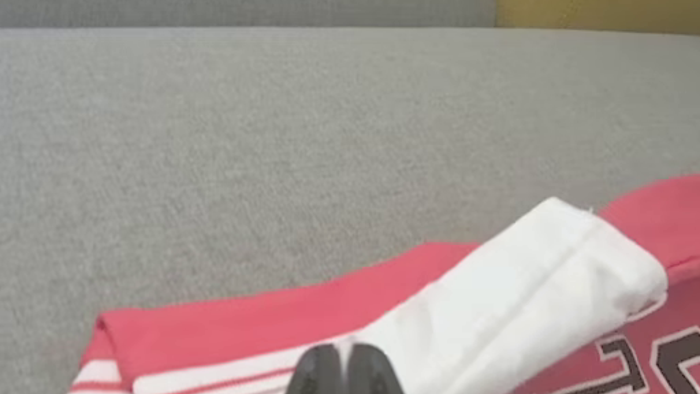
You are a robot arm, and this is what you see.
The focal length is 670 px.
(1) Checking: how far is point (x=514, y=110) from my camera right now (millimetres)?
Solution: 393
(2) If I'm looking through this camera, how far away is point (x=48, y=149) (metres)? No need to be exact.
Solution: 0.26
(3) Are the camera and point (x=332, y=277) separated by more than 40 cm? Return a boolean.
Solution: false
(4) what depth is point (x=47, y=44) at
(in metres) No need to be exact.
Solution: 0.33
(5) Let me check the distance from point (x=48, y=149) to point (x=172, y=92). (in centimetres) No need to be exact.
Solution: 7
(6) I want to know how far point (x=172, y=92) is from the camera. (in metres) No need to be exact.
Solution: 0.32
